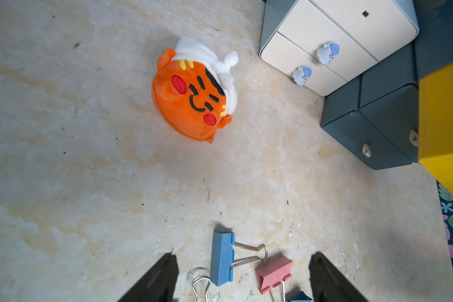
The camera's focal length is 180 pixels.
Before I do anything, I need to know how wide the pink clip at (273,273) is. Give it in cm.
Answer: 3.1 centimeters
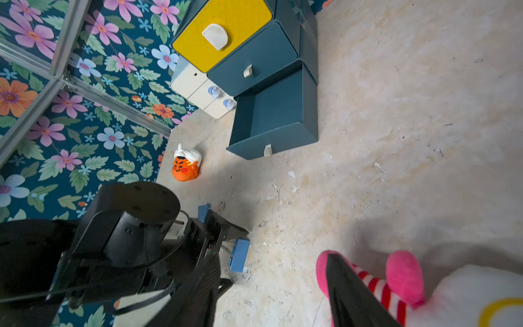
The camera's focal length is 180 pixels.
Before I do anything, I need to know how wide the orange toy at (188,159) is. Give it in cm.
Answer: 7.6 centimeters
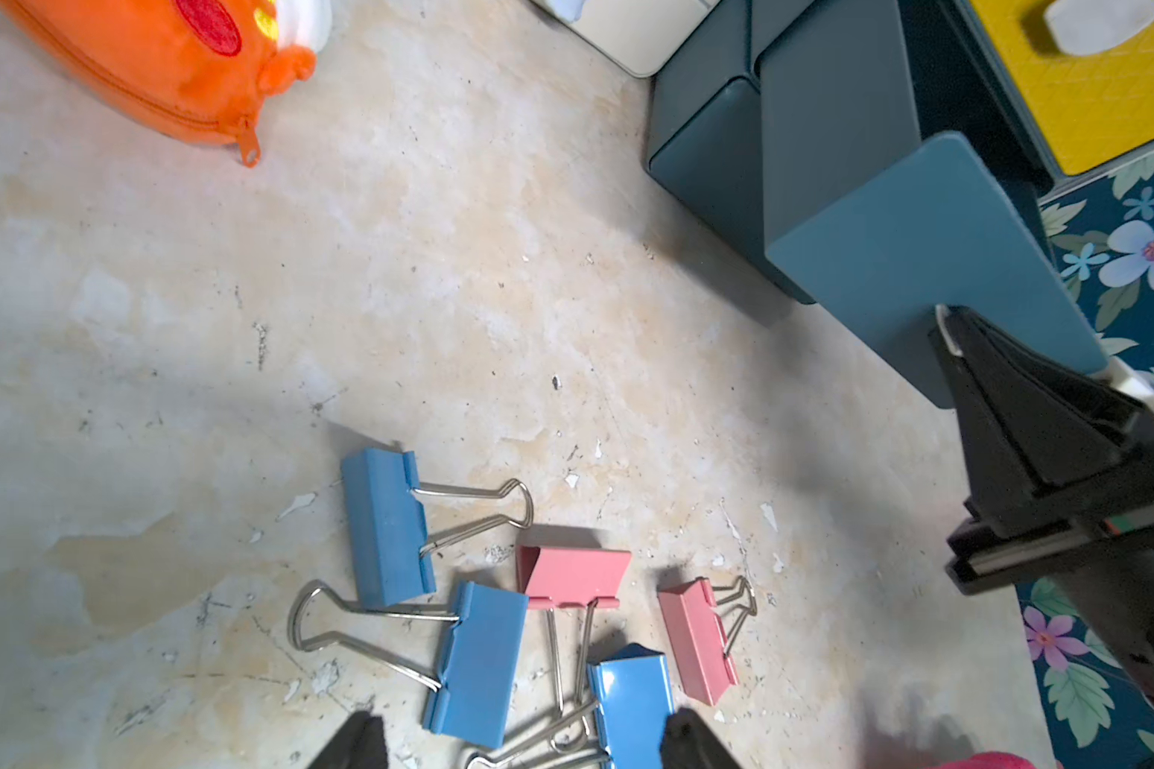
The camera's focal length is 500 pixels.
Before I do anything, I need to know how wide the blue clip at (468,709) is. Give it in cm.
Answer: 2.8 centimeters
